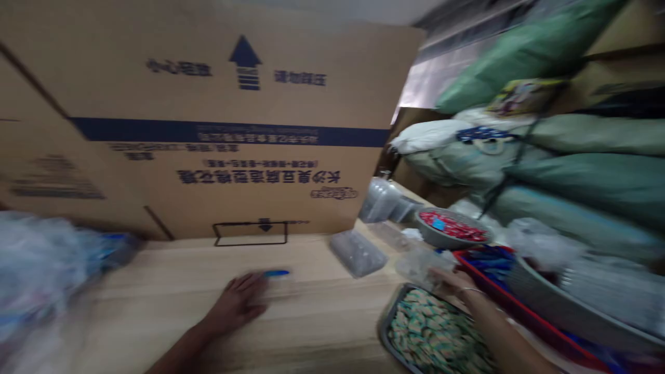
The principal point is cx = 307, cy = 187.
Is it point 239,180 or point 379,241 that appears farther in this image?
point 379,241

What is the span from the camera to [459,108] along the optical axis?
1.043 metres

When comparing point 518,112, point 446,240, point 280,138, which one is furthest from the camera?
point 518,112

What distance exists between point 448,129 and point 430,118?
304mm

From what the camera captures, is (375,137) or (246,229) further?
(246,229)

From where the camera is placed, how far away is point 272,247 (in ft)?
1.872

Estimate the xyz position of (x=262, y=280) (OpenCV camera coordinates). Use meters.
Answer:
(-0.119, 0.326, 0.437)

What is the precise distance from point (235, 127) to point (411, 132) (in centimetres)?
131.9

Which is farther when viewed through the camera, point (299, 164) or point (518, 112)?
point (518, 112)

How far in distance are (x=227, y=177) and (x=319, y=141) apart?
0.265 m

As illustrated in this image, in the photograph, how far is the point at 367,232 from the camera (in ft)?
2.243

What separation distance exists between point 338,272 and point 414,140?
120.7 centimetres

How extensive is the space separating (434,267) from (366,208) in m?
0.313

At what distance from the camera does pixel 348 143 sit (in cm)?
39.2

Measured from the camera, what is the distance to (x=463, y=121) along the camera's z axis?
101.0 centimetres

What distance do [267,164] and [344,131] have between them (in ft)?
0.692

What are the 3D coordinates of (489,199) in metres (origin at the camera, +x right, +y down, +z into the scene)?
(0.905, 0.077, 0.815)

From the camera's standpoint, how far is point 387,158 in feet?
4.743

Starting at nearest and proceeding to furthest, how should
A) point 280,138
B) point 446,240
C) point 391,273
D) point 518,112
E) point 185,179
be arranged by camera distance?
point 280,138 → point 185,179 → point 391,273 → point 446,240 → point 518,112

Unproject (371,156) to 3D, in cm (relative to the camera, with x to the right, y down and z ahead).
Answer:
(17.1, -10.9, 43.6)

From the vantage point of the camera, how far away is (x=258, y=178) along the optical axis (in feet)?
1.447

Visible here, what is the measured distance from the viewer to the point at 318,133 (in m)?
0.372

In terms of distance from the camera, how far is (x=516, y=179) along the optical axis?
2.435 ft
